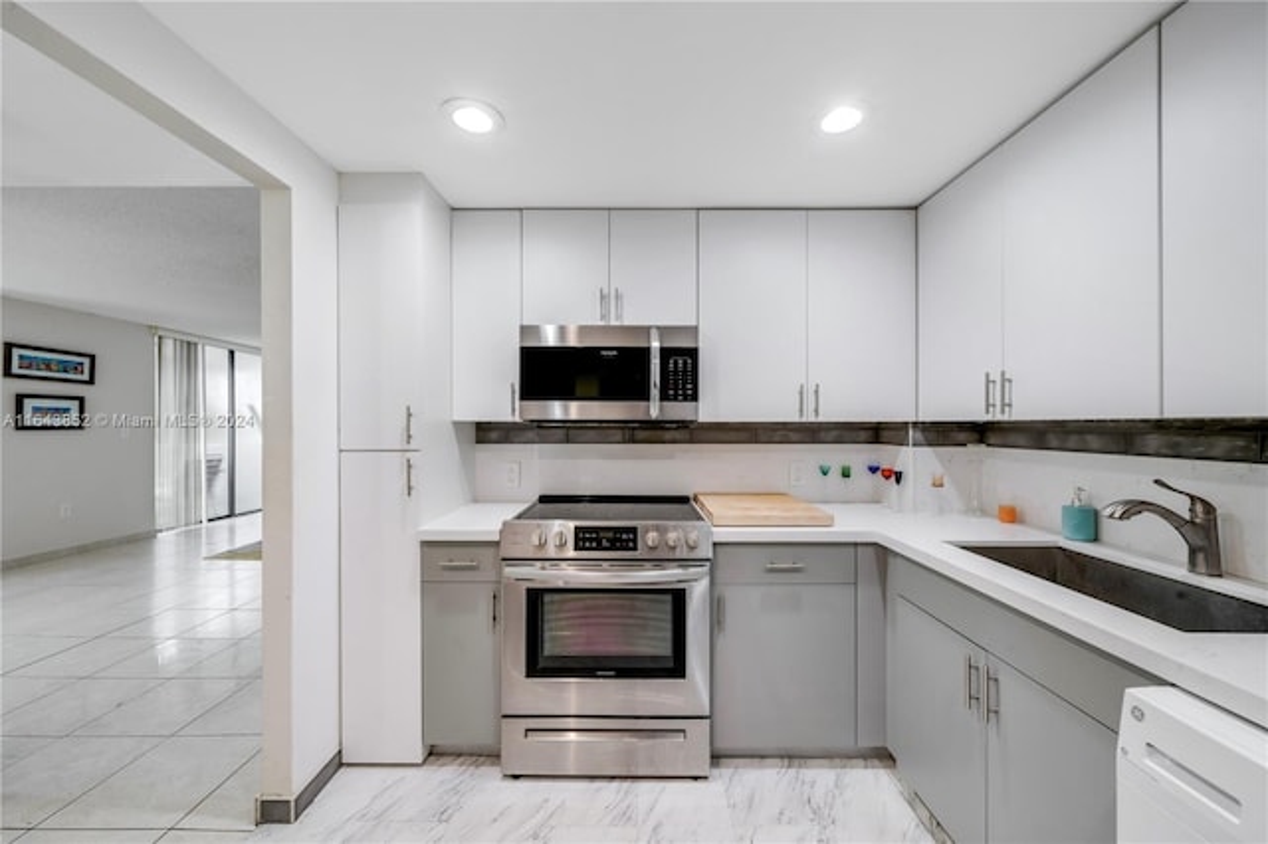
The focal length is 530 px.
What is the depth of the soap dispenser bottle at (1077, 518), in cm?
181.0
